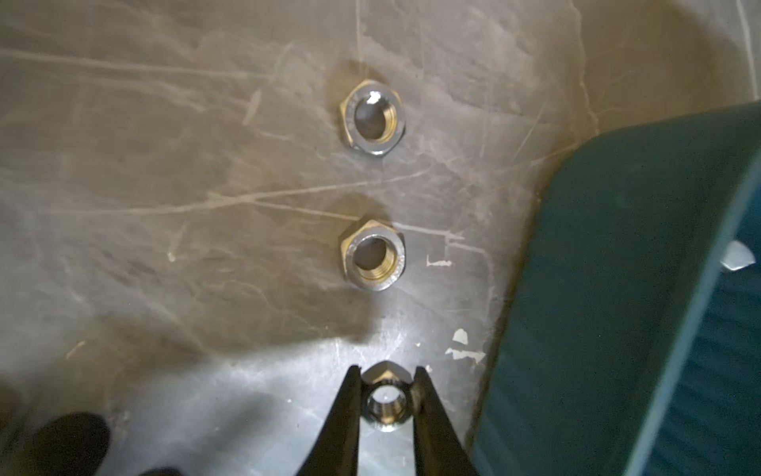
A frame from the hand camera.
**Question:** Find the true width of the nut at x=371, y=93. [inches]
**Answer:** In reality, the nut at x=371, y=93 is 0.8 inches wide.

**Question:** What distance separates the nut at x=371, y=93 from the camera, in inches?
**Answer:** The depth at the nut at x=371, y=93 is 3.4 inches.

